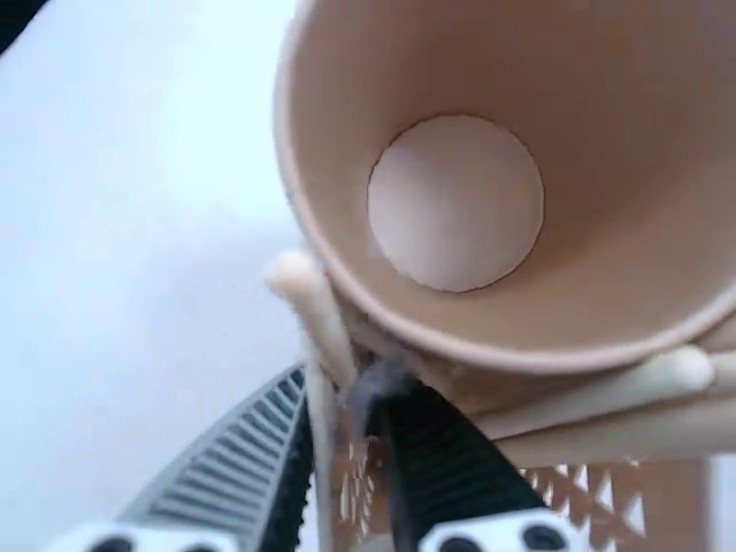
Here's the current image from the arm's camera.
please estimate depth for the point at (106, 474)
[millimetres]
~300 mm

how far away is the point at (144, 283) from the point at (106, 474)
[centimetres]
~11.2 cm

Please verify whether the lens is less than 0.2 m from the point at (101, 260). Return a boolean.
false

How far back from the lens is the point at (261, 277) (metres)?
~0.293 m

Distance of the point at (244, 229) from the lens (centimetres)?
~29.5 cm

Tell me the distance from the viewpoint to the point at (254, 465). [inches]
~4.6 in

